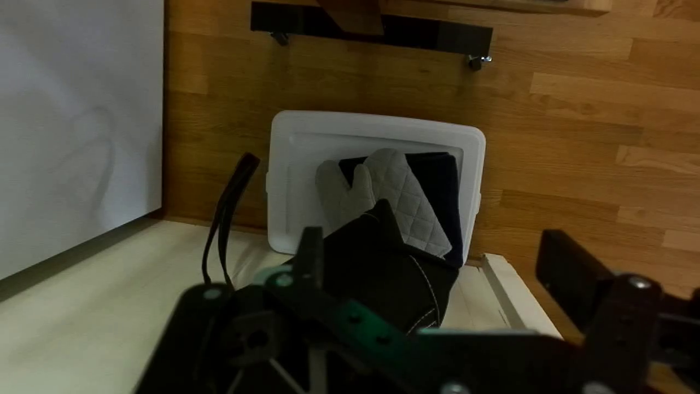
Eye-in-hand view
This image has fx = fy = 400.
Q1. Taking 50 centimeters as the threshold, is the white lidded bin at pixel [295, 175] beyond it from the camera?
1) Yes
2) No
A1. 1

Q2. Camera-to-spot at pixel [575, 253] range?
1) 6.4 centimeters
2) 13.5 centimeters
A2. 2

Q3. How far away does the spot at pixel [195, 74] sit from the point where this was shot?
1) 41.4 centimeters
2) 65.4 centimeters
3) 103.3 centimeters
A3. 3

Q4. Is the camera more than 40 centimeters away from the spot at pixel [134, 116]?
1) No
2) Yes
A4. 2

